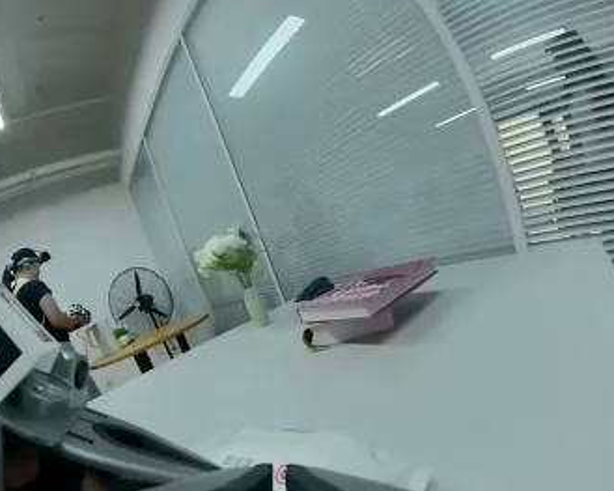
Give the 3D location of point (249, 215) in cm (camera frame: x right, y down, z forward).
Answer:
(-30.4, -16.6, 152.1)

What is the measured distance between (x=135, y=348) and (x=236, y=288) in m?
0.808

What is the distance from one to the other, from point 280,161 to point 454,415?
1.198 m

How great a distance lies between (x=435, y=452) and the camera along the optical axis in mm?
162

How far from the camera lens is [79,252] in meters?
2.753

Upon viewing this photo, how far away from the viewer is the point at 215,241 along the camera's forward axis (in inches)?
29.97

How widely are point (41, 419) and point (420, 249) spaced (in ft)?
3.115

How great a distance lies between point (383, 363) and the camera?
0.338m

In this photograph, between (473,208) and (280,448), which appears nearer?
(280,448)

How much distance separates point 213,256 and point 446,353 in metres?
0.613

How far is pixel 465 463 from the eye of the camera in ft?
0.464

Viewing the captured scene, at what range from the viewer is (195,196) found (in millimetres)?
1932

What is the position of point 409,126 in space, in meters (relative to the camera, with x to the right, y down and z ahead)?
(0.299, -0.360, 0.833)

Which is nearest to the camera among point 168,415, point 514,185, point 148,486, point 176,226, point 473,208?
point 148,486

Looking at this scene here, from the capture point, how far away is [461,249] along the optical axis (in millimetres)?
800

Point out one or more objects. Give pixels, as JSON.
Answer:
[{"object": "pack", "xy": [359, 460]}]

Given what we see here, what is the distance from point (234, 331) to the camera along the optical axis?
901 mm

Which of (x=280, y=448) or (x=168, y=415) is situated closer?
(x=280, y=448)
